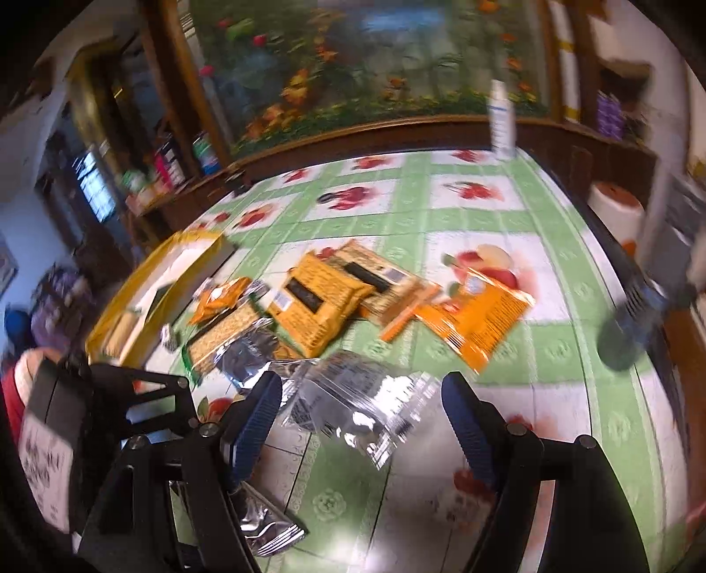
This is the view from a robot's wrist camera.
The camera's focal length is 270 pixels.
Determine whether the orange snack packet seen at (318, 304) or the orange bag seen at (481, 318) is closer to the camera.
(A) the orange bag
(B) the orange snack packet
A
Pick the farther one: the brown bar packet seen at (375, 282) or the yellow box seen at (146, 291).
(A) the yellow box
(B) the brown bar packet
A
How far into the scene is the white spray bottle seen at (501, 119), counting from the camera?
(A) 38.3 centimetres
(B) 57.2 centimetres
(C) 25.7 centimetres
A
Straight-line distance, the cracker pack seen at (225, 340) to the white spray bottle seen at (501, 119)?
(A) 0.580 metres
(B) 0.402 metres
A
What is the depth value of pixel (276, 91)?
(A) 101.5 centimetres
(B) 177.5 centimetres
A
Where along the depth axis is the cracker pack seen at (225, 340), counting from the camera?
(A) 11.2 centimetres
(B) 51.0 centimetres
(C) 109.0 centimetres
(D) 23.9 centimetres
D
